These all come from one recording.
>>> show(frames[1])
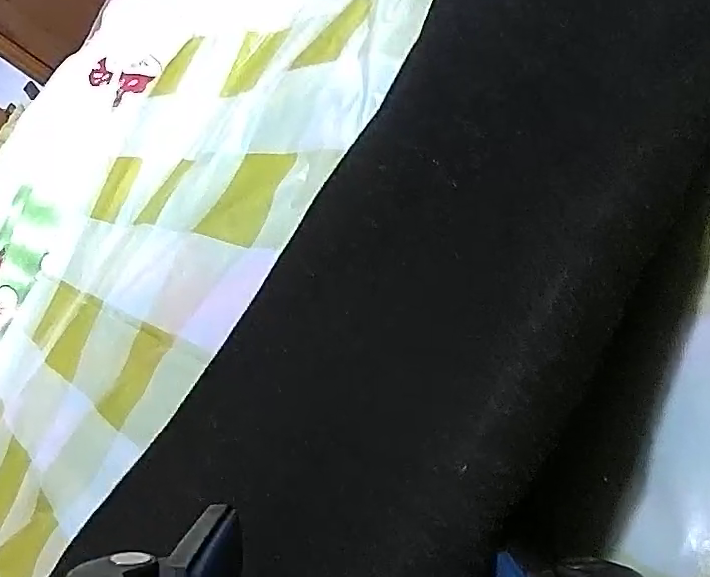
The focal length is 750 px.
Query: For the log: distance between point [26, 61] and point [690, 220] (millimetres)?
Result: Looks like 2911 mm.
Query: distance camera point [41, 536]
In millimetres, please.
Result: It's roughly 336 mm from the lens.
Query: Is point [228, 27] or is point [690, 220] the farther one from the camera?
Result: I'd go with point [228, 27].
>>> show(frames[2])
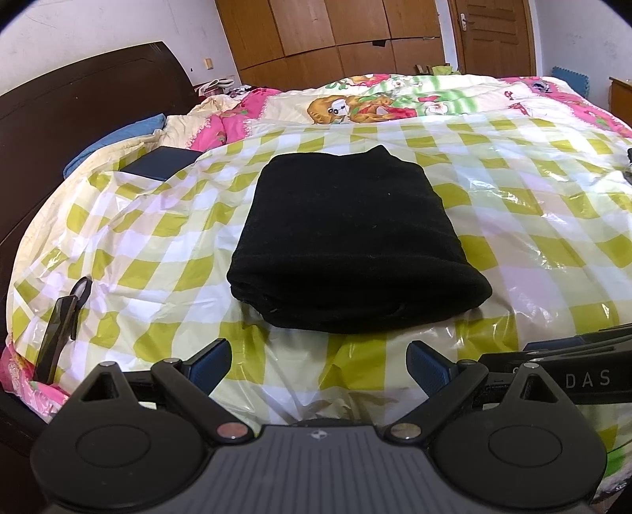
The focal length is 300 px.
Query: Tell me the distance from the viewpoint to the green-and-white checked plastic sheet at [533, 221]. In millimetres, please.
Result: 277 mm from the camera.
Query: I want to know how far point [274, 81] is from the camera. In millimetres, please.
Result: I'd say 2020 mm.
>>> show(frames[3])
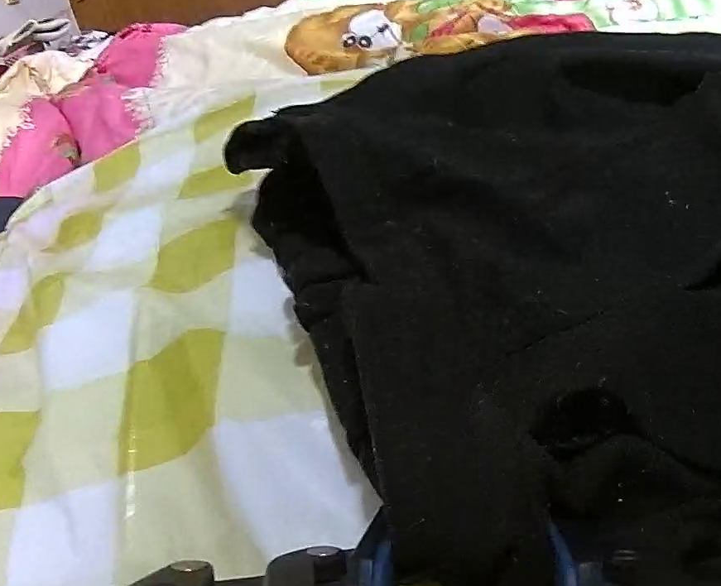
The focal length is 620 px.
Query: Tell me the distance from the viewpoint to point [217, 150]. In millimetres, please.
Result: About 459 mm from the camera.
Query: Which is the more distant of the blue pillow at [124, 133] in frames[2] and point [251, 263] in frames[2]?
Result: Farther: the blue pillow at [124, 133] in frames[2]
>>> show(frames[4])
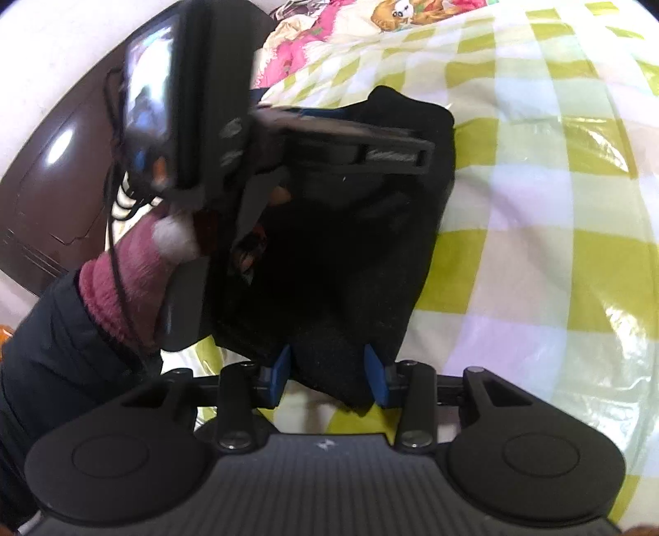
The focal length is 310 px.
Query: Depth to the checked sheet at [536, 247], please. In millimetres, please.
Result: 134 mm from the camera.
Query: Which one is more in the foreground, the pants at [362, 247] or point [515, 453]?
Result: Point [515, 453], by the look of it.
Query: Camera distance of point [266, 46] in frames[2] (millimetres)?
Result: Looks like 1801 mm.
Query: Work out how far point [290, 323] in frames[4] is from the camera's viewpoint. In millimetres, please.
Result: Approximately 191 mm.
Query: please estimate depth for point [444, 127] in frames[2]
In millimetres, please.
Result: That's 537 mm.
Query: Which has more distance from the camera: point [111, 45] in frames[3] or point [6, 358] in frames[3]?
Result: It would be point [111, 45] in frames[3].
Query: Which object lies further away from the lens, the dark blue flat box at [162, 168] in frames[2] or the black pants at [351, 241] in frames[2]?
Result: The dark blue flat box lies farther out.
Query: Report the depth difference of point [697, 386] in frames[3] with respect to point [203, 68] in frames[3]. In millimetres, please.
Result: Depth difference is -622 mm.
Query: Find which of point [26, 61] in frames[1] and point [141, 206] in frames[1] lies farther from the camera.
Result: Point [26, 61] in frames[1] is farther.
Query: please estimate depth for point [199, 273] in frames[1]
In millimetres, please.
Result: I'd say 379 mm.
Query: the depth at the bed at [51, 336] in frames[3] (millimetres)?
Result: I'd say 300 mm.
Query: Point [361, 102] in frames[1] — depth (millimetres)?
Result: That's 348 mm.
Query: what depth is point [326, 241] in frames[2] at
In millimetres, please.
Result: 232 mm or so.
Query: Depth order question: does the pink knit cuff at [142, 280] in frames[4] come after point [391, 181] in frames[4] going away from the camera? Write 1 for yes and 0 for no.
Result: 0
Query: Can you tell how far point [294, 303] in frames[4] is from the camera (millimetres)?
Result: Its depth is about 196 mm.
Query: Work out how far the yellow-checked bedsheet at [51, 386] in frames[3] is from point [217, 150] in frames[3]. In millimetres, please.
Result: Roughly 245 mm in a straight line.
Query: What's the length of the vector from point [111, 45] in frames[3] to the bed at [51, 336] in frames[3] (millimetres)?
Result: Approximately 976 mm.
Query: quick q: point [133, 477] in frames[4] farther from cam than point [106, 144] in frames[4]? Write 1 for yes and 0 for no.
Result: 0
